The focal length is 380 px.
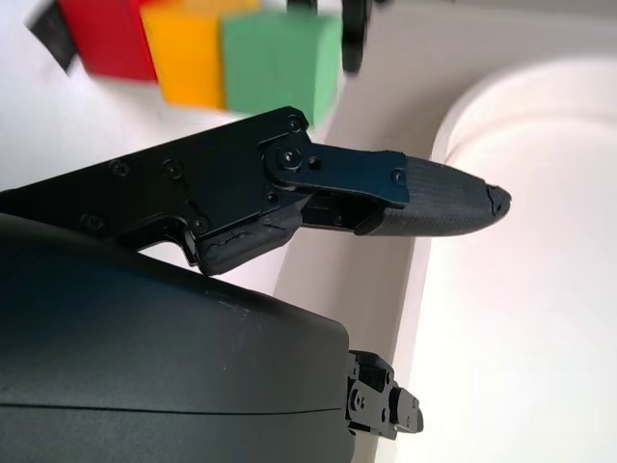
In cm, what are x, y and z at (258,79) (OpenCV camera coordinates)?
(-3.0, -7.8, 19.4)

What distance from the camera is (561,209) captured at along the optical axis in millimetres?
875

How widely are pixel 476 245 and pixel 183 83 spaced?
81.6 cm

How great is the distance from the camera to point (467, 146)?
1032 mm

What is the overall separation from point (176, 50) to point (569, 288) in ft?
2.833

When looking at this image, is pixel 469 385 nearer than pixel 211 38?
No

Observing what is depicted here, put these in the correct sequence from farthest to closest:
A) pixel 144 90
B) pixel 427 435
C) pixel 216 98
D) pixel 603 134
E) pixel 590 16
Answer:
pixel 590 16 > pixel 603 134 > pixel 427 435 > pixel 144 90 > pixel 216 98

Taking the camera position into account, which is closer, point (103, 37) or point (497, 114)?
point (103, 37)

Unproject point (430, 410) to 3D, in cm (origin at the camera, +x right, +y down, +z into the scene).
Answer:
(22.2, 34.6, 73.2)

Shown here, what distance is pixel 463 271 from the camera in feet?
2.804

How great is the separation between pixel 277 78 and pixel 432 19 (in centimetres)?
123.3

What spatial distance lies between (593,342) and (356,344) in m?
0.459

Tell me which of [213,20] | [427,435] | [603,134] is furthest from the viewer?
[603,134]

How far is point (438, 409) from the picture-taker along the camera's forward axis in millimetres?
731

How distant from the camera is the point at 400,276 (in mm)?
873

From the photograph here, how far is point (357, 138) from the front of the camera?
3.362 ft

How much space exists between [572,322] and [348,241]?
1.607ft

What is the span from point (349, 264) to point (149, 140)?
25.59 inches

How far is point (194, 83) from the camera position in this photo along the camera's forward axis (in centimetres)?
20.5

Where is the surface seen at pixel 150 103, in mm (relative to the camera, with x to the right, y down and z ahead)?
(-125, -97, 285)

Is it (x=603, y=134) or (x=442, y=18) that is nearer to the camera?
(x=603, y=134)

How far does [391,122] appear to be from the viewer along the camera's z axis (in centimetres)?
104.5

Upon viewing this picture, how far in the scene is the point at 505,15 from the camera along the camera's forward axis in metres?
1.186
